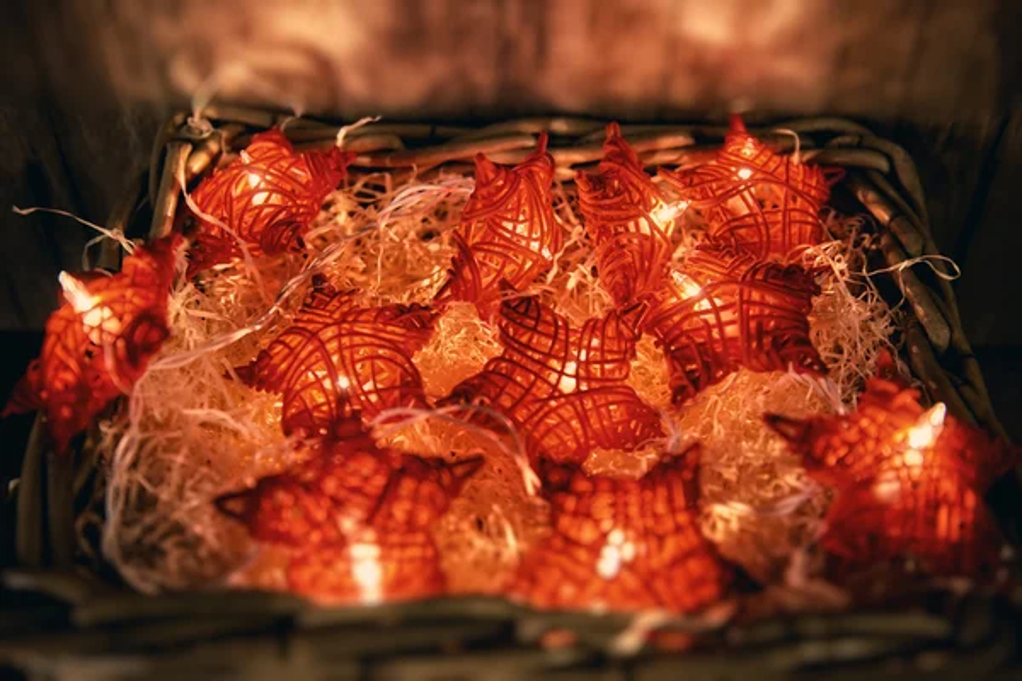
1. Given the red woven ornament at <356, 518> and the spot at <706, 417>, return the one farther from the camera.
the spot at <706, 417>
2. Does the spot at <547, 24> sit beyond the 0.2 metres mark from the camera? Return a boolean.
true
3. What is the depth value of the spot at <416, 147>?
0.470 metres
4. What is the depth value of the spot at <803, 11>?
0.450 metres
